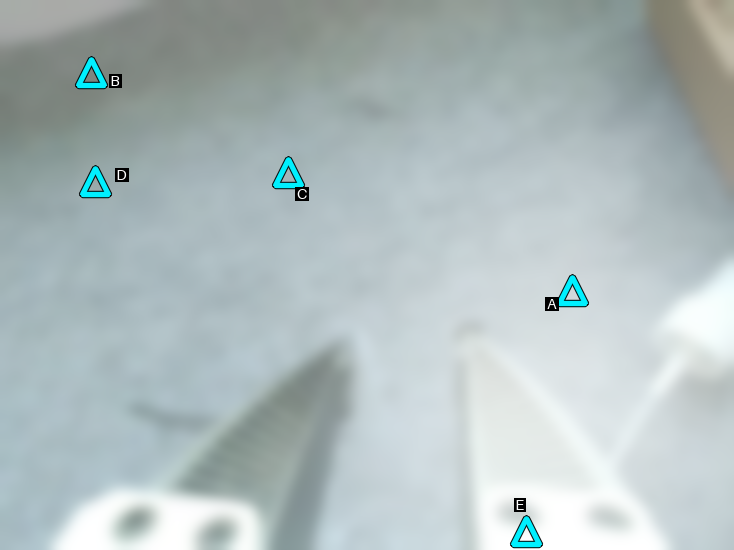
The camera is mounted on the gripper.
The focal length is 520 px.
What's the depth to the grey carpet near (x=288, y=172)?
~28.2 centimeters
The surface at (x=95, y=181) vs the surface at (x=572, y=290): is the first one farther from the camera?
Yes
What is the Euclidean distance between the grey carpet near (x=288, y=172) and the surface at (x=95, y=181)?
~14.4 centimeters
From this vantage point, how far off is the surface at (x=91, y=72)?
~40.6 centimeters
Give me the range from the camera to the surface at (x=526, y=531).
~7.1 centimeters
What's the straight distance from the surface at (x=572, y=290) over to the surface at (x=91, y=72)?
~39.6 centimeters
